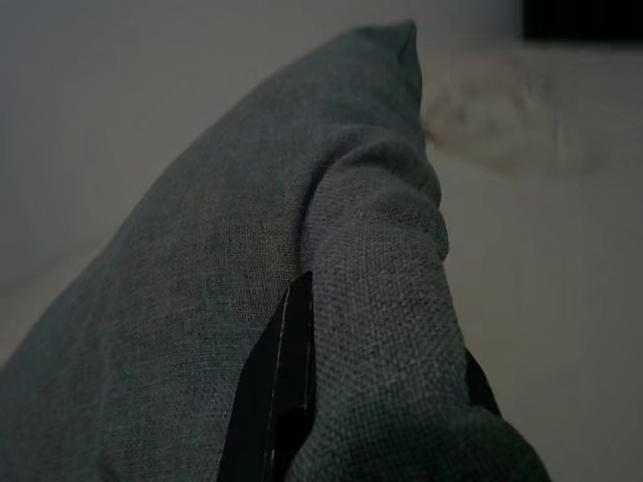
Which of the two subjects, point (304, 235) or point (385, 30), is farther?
point (385, 30)

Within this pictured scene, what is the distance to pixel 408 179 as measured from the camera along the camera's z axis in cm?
13.7

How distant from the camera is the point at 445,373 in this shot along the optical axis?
2.40 inches

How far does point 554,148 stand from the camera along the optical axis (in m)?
0.477

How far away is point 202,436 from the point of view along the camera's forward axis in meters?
0.085

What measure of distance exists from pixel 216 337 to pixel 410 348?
0.057m

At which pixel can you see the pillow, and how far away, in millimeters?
(251,230), 119 millimeters

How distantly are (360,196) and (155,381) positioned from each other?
0.069 meters

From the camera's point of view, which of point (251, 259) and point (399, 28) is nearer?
point (251, 259)

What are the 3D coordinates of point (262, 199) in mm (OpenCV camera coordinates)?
(-19, -12, 126)

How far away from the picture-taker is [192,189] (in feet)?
0.490

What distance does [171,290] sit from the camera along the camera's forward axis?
0.119 metres

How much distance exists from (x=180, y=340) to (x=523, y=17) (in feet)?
3.575

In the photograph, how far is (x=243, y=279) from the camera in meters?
0.110

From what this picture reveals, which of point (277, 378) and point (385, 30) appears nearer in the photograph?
point (277, 378)

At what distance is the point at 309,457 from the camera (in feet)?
0.198

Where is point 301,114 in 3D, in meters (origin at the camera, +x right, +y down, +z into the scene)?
(-0.009, -0.048, 0.158)

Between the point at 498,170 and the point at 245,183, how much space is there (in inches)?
16.66
